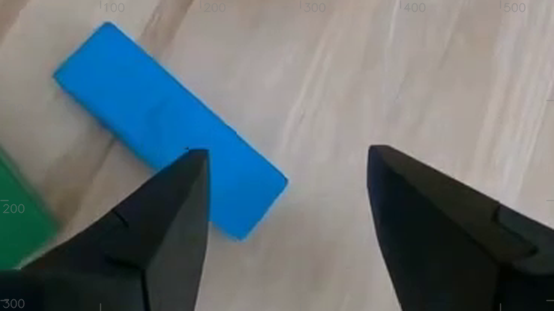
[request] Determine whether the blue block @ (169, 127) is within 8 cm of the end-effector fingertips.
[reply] yes
